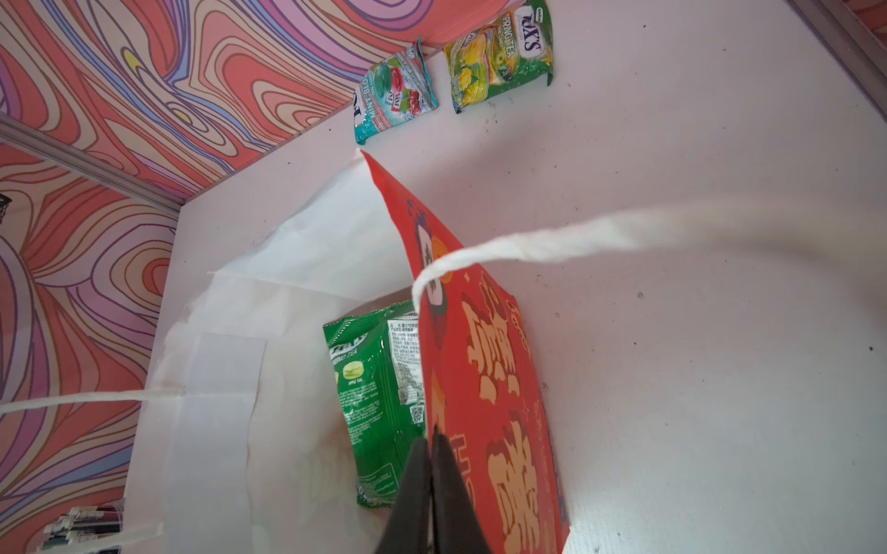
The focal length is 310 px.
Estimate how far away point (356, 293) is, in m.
0.225
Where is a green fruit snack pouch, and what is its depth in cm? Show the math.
Pixel: (500, 56)
Endpoints: (449, 70), (551, 38)
Span in pixels = √((551 − 449)² + (70 − 38)²) = 107 px
Real span ≈ 14.0 cm
Distance from the camera = focal length × real span ÷ span in pixels = 310 × 14.0 ÷ 107 = 40.6 cm
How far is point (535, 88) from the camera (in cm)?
42.2
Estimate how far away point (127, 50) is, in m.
0.527
